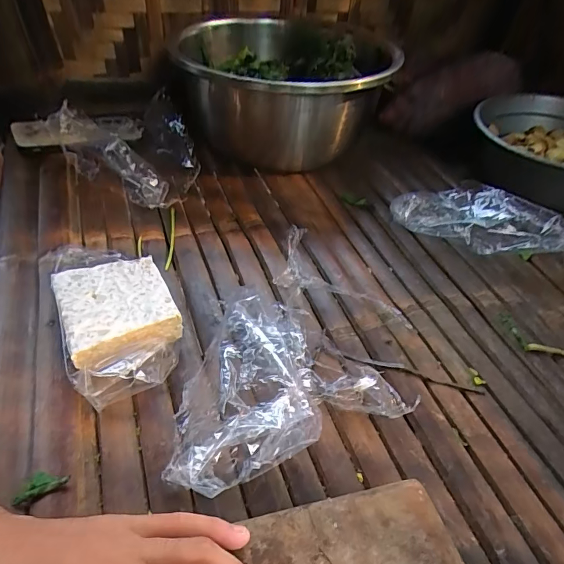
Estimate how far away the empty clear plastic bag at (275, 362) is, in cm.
34.2
